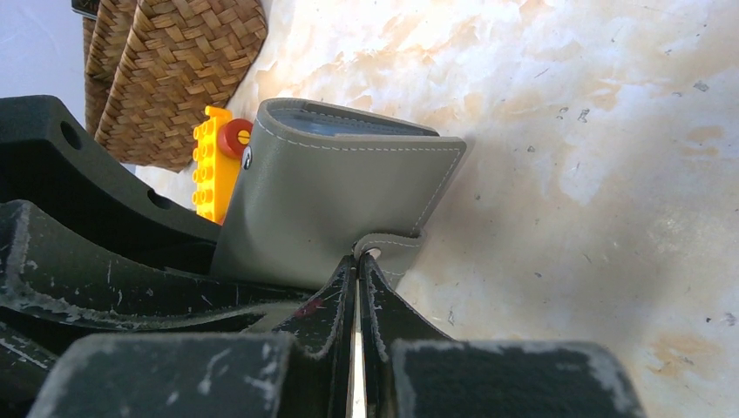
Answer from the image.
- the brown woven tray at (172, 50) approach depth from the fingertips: 164 millimeters.
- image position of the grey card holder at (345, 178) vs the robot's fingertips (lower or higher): Higher.
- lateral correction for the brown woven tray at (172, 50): Left.
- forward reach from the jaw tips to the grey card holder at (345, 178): 8 millimeters.
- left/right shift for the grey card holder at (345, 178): Left by 4 millimeters.
